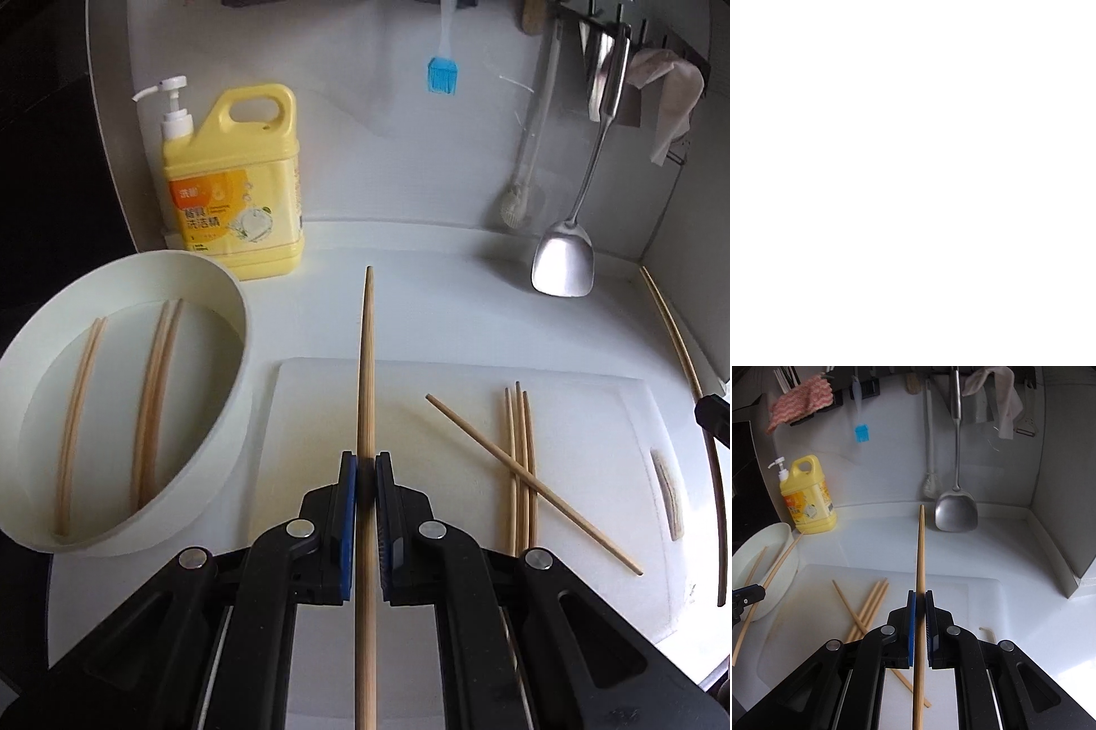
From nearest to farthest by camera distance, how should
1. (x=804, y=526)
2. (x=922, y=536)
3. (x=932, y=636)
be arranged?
(x=932, y=636), (x=922, y=536), (x=804, y=526)

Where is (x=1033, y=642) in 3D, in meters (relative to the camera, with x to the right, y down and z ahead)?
(0.178, 0.137, 0.181)

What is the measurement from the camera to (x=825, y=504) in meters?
0.397

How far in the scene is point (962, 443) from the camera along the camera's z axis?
328mm

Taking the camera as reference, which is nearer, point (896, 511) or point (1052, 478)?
point (1052, 478)

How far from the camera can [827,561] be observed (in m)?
0.349

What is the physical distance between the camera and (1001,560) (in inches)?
12.25

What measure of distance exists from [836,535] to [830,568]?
13.8cm

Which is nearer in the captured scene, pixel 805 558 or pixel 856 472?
pixel 805 558

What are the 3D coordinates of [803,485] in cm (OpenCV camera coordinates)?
(-27.2, -15.7, 34.3)

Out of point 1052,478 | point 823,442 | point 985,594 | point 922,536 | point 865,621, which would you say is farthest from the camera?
point 823,442

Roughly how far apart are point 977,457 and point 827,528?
16.91 inches

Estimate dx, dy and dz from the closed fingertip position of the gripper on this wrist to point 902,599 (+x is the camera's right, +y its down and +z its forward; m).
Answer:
(-0.023, 0.034, 0.127)

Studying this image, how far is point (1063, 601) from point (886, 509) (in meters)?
0.472

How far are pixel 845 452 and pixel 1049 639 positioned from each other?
578 millimetres

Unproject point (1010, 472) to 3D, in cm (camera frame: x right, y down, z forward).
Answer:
(23.9, -19.4, 35.3)

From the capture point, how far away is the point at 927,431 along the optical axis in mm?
325

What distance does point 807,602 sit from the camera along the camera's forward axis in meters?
0.258

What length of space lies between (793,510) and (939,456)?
40.9 centimetres

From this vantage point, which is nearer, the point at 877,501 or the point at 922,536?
the point at 922,536

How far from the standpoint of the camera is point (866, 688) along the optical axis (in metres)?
0.040

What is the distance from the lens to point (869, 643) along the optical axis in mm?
64

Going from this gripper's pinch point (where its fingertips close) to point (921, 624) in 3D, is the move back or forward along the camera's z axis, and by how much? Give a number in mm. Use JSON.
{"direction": "back", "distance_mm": 27}

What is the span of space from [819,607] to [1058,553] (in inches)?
18.56

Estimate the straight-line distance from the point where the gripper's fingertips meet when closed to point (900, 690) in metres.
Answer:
0.129

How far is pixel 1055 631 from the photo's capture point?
18.2 cm

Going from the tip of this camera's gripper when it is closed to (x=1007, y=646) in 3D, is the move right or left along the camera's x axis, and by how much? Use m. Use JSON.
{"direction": "right", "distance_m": 0.034}
